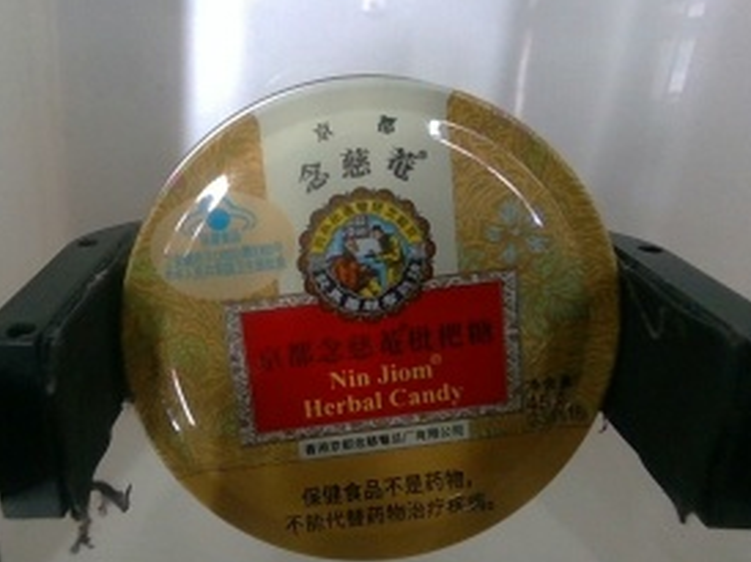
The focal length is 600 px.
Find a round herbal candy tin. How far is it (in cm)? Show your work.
Position in the image: (374, 278)
Edges: (124, 318), (618, 318)
Size in pixels = 618 - 124 = 494 px
True size: about 6.8 cm
Distance = focal length * true size / size in pixels = 600 * 6.8 / 494 = 8.3 cm
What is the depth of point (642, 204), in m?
0.159
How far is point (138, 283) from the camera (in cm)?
8.0
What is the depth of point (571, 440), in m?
0.086
